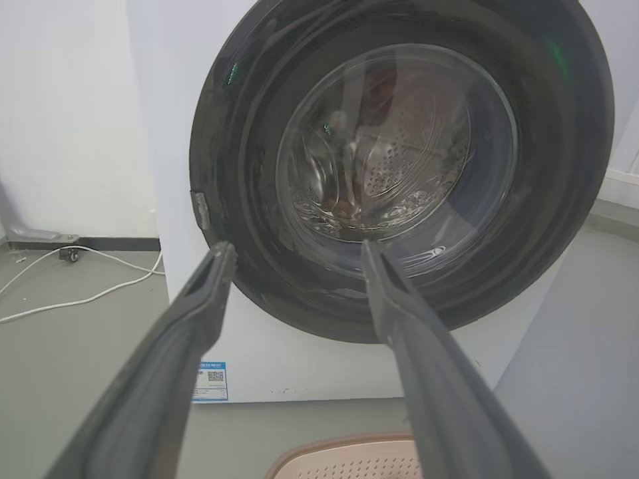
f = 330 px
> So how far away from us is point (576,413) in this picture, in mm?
About 686 mm.
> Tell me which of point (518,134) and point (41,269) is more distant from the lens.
Point (41,269).
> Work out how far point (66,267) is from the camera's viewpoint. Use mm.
That's 1046 mm.
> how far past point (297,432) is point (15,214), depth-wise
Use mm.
Around 406 mm, I think.
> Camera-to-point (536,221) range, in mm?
448 mm from the camera.
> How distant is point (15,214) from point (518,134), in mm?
Around 1422 mm.
